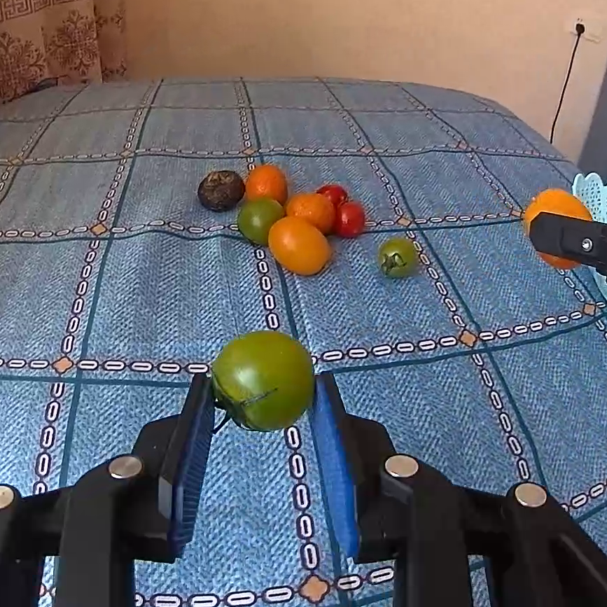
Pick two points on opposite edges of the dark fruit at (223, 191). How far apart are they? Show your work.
True size ≈ 4.0 cm
Edge pixels: (196, 191), (244, 191)
Size in the image = 244 - 196 = 48 px
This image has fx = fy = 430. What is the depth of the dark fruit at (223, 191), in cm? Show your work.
Depth = focal length * true size / size in the image = 430 * 4.0 / 48 = 35.8 cm
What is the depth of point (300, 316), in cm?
27.4
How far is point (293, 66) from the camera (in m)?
1.193
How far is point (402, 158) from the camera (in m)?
0.443
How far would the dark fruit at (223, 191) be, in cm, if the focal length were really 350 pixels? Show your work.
Depth = focal length * true size / size in the image = 350 * 4.0 / 48 = 29.2 cm
